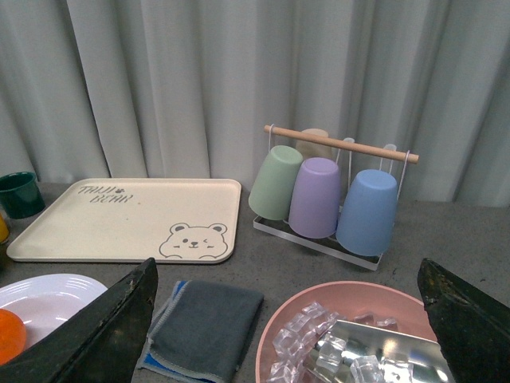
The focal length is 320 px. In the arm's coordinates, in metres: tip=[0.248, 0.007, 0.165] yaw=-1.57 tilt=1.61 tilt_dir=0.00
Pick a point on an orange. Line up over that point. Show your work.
Orange: at (13, 331)
Where the gripper would land: below the picture
Offset right in the picture: about -0.295 m
Offset up in the picture: about 0.169 m
Picture right, in the arm's axes = (cos(yaw), sin(yaw)) = (cos(-1.57), sin(-1.57)) = (0.001, -1.000)
Picture up, in the arm's axes = (-sin(yaw), cos(yaw)) = (1.000, 0.001)
Move = offset right * picture right + offset up * picture up = -0.295 * (0.001, -1.000) + 0.169 * (1.000, 0.001) = (0.169, 0.295) m
New position = tip + move = (0.248, 0.007) + (0.169, 0.295) = (0.417, 0.302) m
Length of the move = sqrt(0.169^2 + 0.295^2) = 0.340 m
Lined up before moving (within 0.02 m)? 0.340 >= 0.02, so no
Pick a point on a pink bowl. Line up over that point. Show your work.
Pink bowl: at (349, 298)
Where the gripper would land: below the picture
Offset right in the picture: about 0.089 m
Offset up in the picture: about 0.177 m
Picture right, in the arm's axes = (cos(yaw), sin(yaw)) = (cos(-1.57), sin(-1.57)) = (0.001, -1.000)
Picture up, in the arm's axes = (-sin(yaw), cos(yaw)) = (1.000, 0.001)
Move = offset right * picture right + offset up * picture up = 0.089 * (0.001, -1.000) + 0.177 * (1.000, 0.001) = (0.177, -0.089) m
New position = tip + move = (0.248, 0.007) + (0.177, -0.089) = (0.425, -0.082) m
Length of the move = sqrt(0.177^2 + (-0.089)^2) = 0.198 m
Lined up before moving (within 0.02 m)? 0.198 >= 0.02, so no
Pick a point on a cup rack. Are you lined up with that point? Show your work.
Cup rack: at (328, 245)
Where the gripper would land: below the picture
Offset right in the picture: about 0.105 m
Offset up in the picture: about 0.350 m
Picture right, in the arm's axes = (cos(yaw), sin(yaw)) = (cos(-1.57), sin(-1.57)) = (0.001, -1.000)
Picture up, in the arm's axes = (-sin(yaw), cos(yaw)) = (1.000, 0.001)
Move = offset right * picture right + offset up * picture up = 0.105 * (0.001, -1.000) + 0.350 * (1.000, 0.001) = (0.350, -0.105) m
New position = tip + move = (0.248, 0.007) + (0.350, -0.105) = (0.598, -0.098) m
Length of the move = sqrt(0.350^2 + (-0.105)^2) = 0.365 m
Lined up (within 0.02 m)? 0.365 >= 0.02, so no
